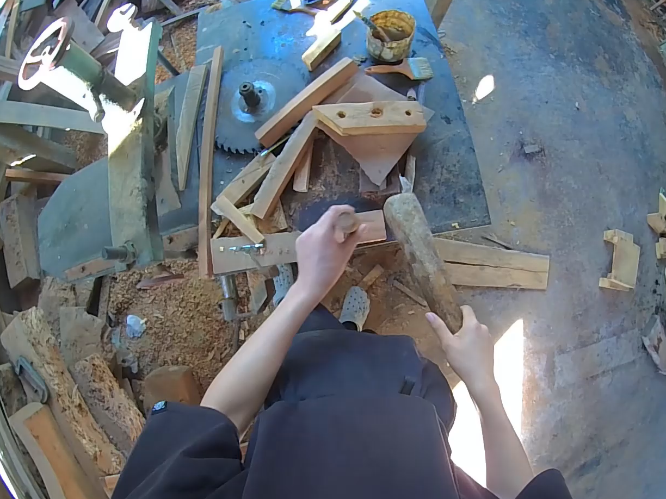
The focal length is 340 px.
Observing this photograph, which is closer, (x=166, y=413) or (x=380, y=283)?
(x=166, y=413)

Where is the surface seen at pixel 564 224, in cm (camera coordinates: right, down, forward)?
(117.7, -16.0, 142.3)

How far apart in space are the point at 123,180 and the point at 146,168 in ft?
0.181

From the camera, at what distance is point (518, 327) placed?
1.435 m

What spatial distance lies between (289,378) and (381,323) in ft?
3.370

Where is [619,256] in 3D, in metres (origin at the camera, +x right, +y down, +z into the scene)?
(1.476, -0.007, 1.267)

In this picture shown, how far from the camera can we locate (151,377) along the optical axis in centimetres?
132.1

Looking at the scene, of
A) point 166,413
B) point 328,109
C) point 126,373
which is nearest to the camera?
point 166,413

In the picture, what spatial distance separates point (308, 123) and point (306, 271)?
1.287 feet

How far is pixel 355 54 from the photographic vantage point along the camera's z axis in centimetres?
79.9

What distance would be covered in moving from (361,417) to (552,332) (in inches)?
61.53

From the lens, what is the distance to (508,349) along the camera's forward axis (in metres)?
1.425

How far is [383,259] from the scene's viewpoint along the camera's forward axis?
4.890 feet

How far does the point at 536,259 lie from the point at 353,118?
49.51 inches

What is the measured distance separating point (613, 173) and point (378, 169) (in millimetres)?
1726

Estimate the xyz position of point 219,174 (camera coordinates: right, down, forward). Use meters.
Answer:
(-0.290, -0.193, 0.804)

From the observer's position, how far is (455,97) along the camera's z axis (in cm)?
77.3

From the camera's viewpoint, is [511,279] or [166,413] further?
[511,279]

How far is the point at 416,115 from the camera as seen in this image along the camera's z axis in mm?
673

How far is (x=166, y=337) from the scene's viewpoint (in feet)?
4.947

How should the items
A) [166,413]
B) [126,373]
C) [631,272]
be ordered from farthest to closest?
[126,373]
[631,272]
[166,413]

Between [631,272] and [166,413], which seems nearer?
[166,413]

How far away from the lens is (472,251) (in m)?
1.450
